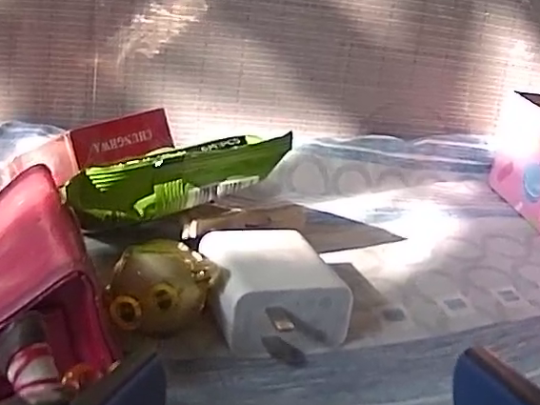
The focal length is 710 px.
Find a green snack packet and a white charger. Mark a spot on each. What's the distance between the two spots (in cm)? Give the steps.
Green snack packet: at (168, 181), depth: about 27.3 cm
White charger: at (279, 289), depth: about 26.1 cm
Offset in the image plane: about 6.0 cm
Depth offset = 27.3 - 26.1 = 1.2 cm
Distance = sqrt(offset in the image plane^2 + depth offset^2) = sqrt(6.0^2 + 1.2^2) = 6.1 cm
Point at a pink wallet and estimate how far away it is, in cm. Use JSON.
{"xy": [9, 258], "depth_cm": 22.2}
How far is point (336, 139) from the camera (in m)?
0.477
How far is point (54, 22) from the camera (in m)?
0.408
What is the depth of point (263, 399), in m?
0.237
